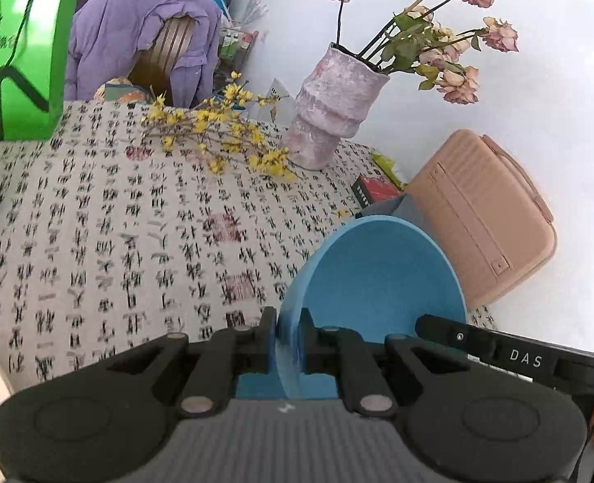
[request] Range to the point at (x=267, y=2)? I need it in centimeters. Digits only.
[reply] 153.3
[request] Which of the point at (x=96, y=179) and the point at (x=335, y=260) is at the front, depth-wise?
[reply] point at (x=335, y=260)
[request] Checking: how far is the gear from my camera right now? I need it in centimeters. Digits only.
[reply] Not in this picture
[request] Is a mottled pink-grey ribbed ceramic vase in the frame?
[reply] Yes
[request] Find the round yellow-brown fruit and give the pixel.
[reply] No round yellow-brown fruit visible
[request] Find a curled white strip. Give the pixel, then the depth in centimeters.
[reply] Can't see any curled white strip
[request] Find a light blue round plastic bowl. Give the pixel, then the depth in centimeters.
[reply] (x=380, y=282), 19.9 cm
